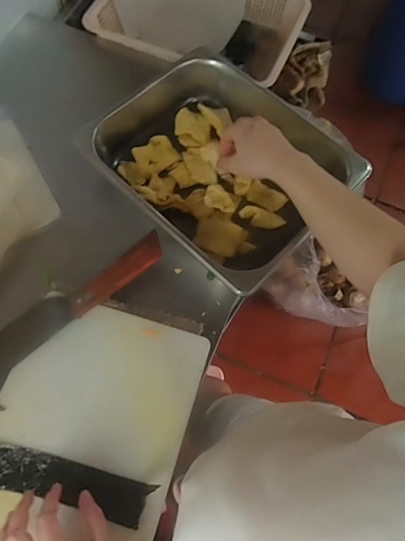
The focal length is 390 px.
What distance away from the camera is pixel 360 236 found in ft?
1.26

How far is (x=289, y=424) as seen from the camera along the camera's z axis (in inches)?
14.53

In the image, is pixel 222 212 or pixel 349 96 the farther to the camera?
pixel 349 96

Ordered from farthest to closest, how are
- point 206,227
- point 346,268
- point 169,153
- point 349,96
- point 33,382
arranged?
point 349,96, point 169,153, point 206,227, point 33,382, point 346,268

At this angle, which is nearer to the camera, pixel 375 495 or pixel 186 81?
pixel 375 495

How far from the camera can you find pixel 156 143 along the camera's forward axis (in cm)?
59.0

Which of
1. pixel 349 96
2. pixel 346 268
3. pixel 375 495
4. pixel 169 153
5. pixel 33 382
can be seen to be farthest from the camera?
pixel 349 96

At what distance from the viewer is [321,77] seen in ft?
2.30

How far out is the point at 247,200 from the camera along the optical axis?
57.5 centimetres

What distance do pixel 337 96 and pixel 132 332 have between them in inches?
71.61

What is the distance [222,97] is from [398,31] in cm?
123.2

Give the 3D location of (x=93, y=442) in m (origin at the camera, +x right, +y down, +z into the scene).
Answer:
(-0.120, 0.191, 0.429)

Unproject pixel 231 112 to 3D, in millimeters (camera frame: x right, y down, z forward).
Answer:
(45, -247, 622)

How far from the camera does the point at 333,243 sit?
410mm

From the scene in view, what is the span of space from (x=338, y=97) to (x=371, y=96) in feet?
0.58

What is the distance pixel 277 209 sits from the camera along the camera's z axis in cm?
55.7

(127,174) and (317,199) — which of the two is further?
(127,174)

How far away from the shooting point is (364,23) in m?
1.90

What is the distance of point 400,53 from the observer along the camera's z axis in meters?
1.49

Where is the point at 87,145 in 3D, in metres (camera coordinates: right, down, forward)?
(-0.153, -0.165, 0.525)

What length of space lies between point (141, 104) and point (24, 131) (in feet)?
0.68

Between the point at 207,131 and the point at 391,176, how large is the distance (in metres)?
1.41

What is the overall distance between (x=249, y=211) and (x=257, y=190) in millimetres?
66
